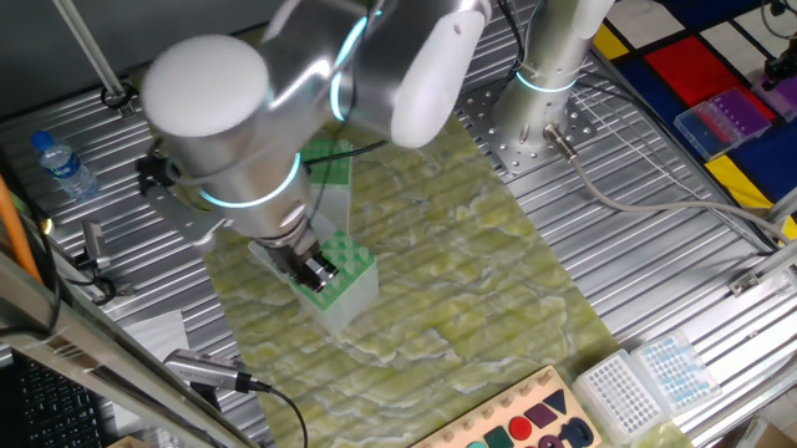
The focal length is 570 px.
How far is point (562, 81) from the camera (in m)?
1.058
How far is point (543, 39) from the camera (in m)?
0.988
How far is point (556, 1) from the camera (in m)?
0.914
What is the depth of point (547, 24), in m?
0.965
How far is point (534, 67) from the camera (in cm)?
104.1
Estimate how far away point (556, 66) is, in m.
1.021
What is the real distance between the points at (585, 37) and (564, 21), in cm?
6.0
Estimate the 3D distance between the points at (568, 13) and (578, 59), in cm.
12.3
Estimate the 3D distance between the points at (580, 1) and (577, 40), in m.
0.094
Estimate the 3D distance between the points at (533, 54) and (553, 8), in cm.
10.4
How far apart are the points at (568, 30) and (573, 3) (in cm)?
6.3
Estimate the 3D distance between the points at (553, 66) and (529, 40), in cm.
6.3
